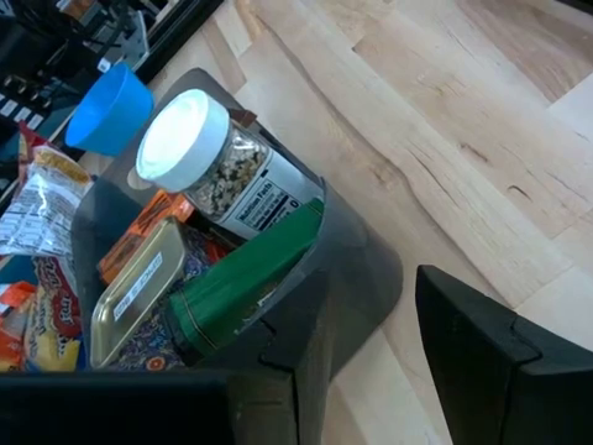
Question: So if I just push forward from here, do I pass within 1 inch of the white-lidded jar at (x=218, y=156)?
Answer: no

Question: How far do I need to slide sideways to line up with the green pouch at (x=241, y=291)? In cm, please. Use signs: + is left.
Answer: 4.9

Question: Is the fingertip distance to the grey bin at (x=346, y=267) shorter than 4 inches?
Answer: yes

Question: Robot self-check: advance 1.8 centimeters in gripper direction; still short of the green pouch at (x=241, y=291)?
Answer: yes

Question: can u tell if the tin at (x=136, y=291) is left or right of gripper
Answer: left

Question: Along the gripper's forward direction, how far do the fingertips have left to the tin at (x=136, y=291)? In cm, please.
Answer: 6.3

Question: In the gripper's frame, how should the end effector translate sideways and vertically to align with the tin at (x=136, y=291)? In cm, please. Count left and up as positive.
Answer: [10.5, -3.8]

